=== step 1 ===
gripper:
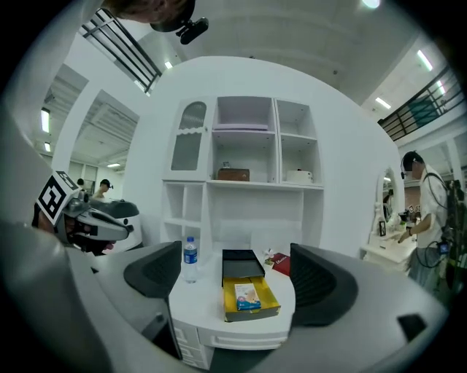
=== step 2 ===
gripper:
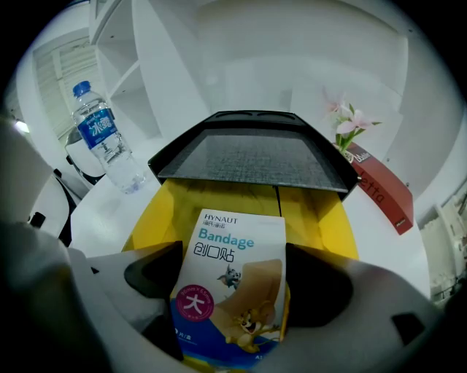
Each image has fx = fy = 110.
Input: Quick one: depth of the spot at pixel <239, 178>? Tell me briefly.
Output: 98 millimetres.
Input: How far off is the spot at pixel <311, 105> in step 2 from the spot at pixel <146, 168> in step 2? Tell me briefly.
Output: 498 millimetres or so.
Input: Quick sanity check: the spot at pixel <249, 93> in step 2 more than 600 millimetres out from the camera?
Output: No.
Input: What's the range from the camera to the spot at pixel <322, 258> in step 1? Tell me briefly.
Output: Close to 48 millimetres.
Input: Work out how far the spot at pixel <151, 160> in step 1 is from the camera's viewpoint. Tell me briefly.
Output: About 1072 millimetres from the camera.
